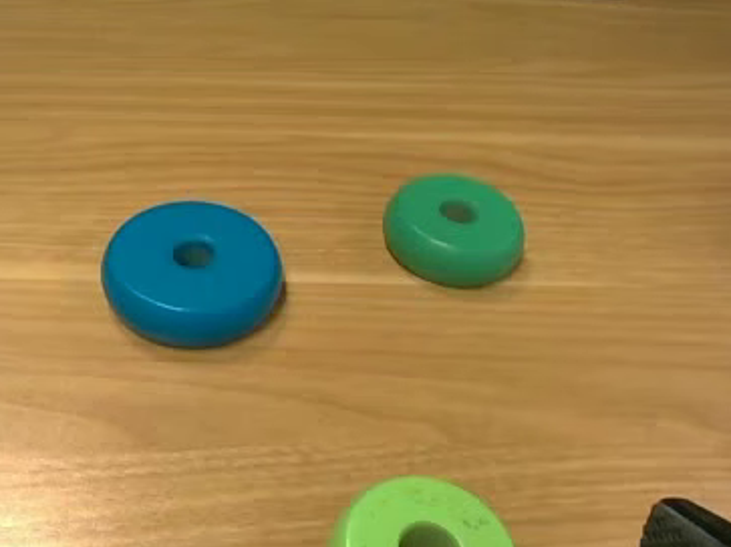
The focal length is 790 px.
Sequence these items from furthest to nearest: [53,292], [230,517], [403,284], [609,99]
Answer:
[609,99] → [403,284] → [53,292] → [230,517]

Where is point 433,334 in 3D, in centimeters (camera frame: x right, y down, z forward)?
(2.5, 2.3, 30.4)

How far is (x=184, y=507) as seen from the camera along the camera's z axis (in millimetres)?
230

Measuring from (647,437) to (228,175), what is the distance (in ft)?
0.664

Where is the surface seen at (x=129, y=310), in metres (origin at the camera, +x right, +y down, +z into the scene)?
(-0.082, 0.013, 0.268)

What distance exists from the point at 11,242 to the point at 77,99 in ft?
0.374

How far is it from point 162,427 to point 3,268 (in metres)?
0.098

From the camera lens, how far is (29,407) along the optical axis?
0.246 metres

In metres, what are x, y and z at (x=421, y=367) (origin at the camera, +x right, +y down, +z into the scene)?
(0.020, 0.034, 0.291)

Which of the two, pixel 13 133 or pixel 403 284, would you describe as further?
pixel 13 133

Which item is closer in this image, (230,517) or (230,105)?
(230,517)

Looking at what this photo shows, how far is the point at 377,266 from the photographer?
1.074ft

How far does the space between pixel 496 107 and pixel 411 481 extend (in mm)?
267

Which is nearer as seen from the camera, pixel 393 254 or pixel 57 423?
pixel 57 423

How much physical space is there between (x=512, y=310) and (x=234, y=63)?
0.219 metres

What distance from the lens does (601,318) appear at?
32.7 cm

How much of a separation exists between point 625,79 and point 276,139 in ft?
0.757

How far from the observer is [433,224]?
0.323 metres

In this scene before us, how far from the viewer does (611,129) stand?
44.4 centimetres

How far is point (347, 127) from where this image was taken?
404 mm

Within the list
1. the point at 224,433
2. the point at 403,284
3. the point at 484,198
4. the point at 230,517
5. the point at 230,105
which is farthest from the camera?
the point at 230,105

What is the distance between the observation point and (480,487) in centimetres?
25.6

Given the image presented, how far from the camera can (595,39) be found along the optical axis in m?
0.531
